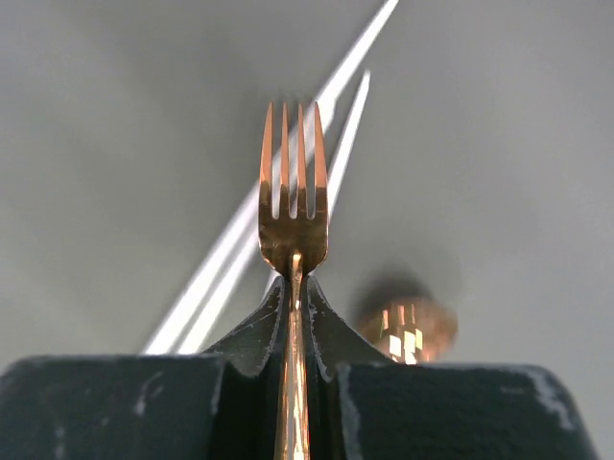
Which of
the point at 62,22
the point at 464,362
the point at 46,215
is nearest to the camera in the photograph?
the point at 62,22

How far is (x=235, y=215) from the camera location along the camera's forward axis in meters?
0.148

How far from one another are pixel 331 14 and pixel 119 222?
0.111m

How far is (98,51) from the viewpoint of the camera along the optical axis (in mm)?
127

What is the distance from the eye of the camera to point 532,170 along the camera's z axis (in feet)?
0.456

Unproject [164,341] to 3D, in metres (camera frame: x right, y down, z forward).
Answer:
(-0.065, 0.050, 0.171)

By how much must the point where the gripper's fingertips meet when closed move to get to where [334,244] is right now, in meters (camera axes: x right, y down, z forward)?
(0.015, -0.015, 0.003)

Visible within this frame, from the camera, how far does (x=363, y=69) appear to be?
12.7 centimetres

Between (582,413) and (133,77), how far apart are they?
9.80 inches

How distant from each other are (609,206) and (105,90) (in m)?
0.193

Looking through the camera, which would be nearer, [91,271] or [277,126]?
[277,126]

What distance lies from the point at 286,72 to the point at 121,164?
0.233 ft

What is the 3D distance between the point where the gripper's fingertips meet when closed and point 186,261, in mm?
48

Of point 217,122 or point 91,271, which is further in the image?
point 91,271

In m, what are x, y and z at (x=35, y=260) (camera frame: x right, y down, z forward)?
(-0.115, 0.012, 0.158)

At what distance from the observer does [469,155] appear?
0.451 feet

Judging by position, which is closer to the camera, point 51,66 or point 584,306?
point 51,66

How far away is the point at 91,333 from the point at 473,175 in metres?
0.178

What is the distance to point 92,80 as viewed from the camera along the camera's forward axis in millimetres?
131

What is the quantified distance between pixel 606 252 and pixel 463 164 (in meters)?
0.073

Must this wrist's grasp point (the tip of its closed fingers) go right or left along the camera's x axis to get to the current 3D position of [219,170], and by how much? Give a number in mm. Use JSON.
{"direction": "left", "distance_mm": 29}

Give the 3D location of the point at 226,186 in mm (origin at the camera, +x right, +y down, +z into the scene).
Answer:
(-31, -18, 144)

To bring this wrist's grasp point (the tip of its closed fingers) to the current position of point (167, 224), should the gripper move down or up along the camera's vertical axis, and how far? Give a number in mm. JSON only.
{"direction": "up", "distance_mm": 24}

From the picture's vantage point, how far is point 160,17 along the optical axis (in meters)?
0.123

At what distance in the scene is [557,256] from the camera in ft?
0.498

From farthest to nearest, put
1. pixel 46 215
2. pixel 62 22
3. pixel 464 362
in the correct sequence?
pixel 464 362, pixel 46 215, pixel 62 22

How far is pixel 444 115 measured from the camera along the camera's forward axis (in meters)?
0.133
